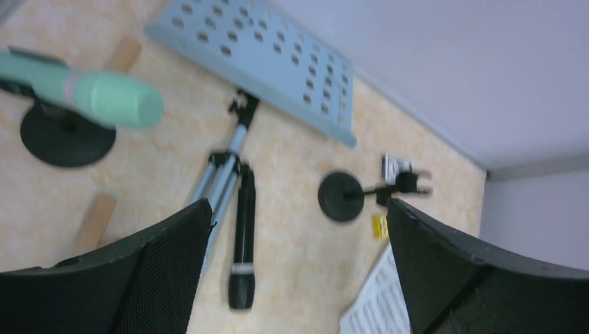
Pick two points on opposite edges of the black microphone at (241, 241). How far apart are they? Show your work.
Physical size ≈ 23.1 cm
Opposite edges: (241, 309), (242, 166)
Size in the image = sqrt((242 - 241)^2 + (309 - 166)^2) = 143 px
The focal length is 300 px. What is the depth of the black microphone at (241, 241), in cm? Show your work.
Depth = focal length * physical size / size in the image = 300 * 23.1 / 143 = 48.5 cm
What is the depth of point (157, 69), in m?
0.515
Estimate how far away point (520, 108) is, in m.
0.687
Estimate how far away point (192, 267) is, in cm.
12.1
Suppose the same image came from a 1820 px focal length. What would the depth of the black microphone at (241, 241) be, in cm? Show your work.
Depth = focal length * physical size / size in the image = 1820 * 23.1 / 143 = 294.0 cm
